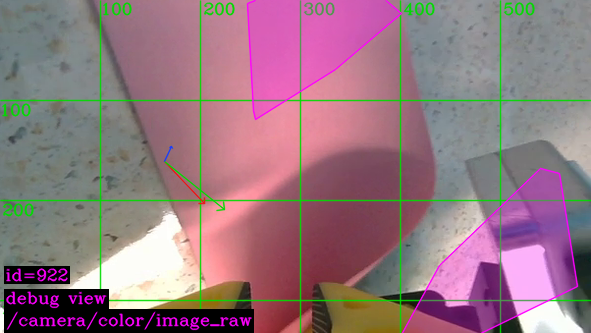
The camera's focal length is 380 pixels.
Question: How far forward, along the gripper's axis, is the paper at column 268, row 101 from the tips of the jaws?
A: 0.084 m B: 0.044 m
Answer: B

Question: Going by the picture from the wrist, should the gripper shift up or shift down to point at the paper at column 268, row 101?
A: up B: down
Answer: A

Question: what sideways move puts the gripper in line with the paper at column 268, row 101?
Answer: left: 0.005 m

